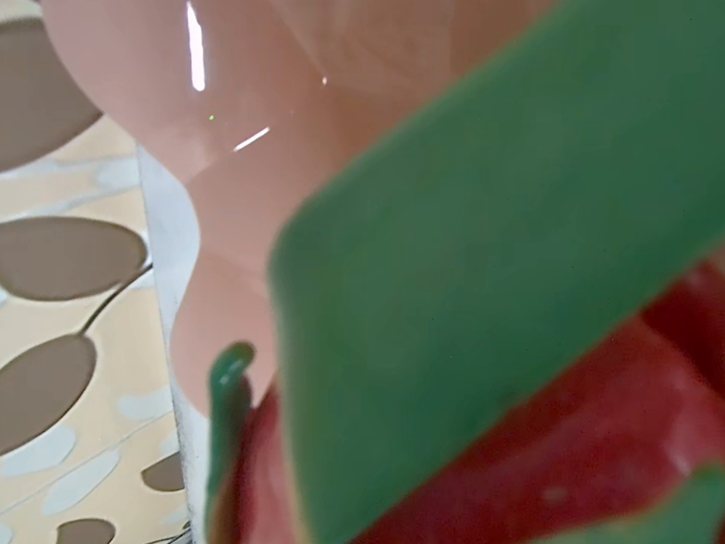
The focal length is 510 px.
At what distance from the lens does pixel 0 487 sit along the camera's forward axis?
0.483 m

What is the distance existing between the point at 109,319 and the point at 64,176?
12.5cm

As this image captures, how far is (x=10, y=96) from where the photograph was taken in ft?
1.038

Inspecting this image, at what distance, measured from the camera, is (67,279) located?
40.3 cm

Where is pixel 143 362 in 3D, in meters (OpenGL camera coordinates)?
(-0.184, -0.078, -0.499)

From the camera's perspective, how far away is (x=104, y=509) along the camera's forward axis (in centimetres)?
60.4

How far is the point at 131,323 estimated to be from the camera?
1.521ft

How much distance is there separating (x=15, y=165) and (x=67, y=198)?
3.3 centimetres

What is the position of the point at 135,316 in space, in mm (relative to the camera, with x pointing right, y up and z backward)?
(-174, -36, -460)

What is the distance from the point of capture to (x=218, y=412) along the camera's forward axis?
0.089 m

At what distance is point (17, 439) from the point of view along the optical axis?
0.461 m

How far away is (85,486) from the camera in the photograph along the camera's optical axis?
55.3cm

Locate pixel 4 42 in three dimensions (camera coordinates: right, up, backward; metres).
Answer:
(-0.164, 0.100, -0.301)

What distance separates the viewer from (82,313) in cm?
42.7
